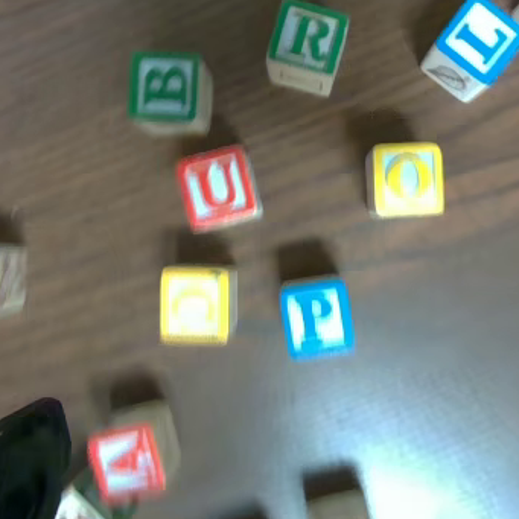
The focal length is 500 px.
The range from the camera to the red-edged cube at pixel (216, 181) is eight inches.
